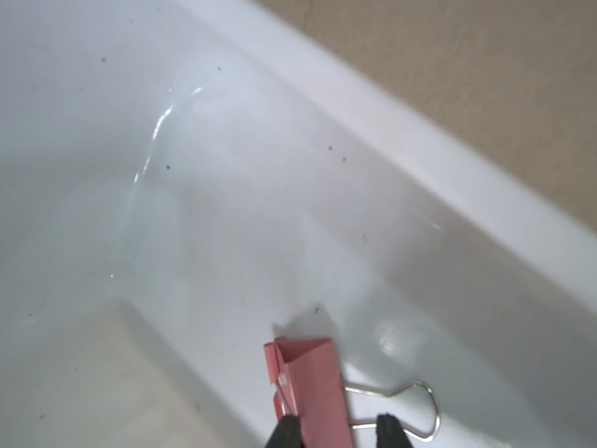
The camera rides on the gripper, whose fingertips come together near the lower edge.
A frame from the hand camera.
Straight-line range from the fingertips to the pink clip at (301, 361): 0.03 m.
